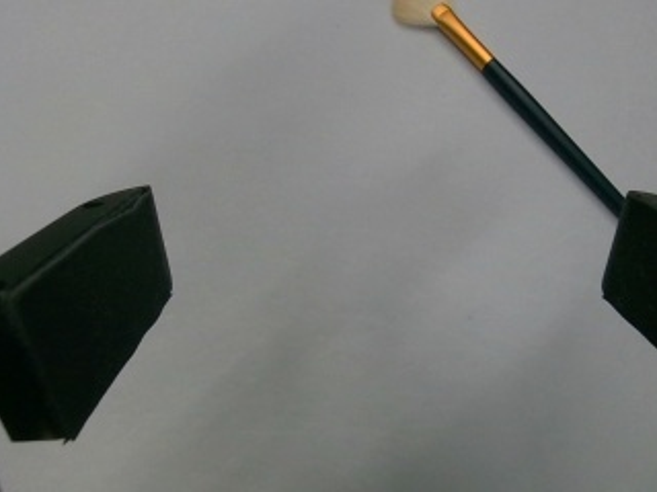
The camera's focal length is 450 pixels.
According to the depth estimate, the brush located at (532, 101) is 7.1 in from the camera.
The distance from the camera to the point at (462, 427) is 6.0 in.
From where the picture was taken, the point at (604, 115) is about 7.0 in away.
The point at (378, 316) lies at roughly 6.5 in from the camera.
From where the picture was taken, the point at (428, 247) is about 6.7 in away.
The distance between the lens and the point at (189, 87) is 7.7 in.
